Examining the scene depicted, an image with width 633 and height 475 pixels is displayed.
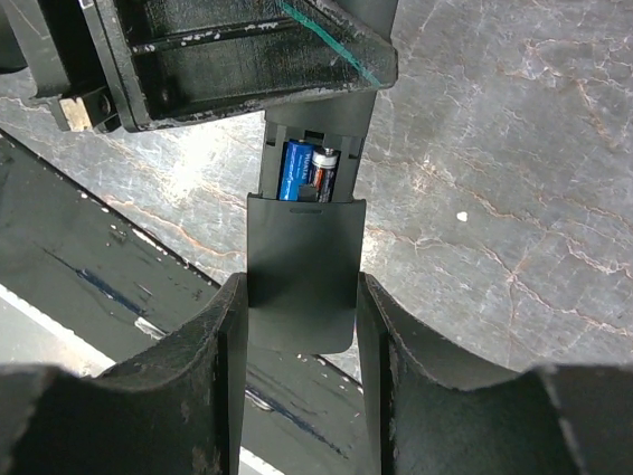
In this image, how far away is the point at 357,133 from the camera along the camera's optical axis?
0.157m

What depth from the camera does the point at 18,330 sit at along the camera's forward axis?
0.370 meters

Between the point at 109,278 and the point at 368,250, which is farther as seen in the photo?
the point at 109,278

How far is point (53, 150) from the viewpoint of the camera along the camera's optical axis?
1.036 ft

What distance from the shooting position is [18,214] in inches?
13.14

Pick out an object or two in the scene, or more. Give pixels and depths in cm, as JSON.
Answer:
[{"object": "short black cover", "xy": [301, 273], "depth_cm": 14.3}, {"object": "black base rail", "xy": [77, 256], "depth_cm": 33.9}]

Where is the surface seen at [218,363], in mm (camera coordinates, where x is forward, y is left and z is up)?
(84, 19, -24)

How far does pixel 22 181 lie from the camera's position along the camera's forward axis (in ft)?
1.068

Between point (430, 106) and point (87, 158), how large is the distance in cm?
24.3

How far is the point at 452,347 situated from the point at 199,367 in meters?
0.048

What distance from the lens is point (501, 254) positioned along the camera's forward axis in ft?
0.979

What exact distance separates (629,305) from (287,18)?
0.987 feet

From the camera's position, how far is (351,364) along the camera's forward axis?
341mm

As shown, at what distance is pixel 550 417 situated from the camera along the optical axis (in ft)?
0.118

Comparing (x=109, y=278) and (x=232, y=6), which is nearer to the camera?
(x=232, y=6)

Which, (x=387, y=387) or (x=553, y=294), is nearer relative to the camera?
(x=387, y=387)

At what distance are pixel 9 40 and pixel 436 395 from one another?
156mm

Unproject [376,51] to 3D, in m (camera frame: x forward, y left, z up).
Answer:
(0.134, -0.019, 0.058)
